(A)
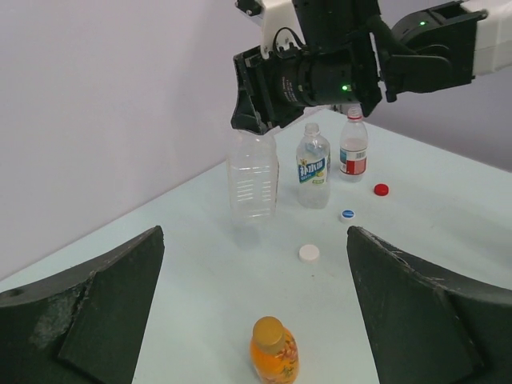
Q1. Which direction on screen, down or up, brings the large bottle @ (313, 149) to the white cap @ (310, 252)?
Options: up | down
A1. down

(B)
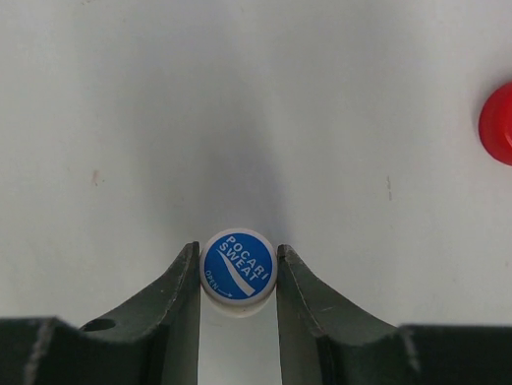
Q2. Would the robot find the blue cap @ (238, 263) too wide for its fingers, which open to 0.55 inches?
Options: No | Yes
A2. Yes

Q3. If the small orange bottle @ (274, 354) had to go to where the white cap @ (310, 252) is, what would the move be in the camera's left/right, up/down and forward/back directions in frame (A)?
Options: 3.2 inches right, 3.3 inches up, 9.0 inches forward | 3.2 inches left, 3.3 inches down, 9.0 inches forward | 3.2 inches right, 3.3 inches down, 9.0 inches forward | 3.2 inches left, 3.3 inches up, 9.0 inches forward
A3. 3.2 inches right, 3.3 inches up, 9.0 inches forward

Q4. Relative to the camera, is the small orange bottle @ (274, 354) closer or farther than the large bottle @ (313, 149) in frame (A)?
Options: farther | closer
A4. closer

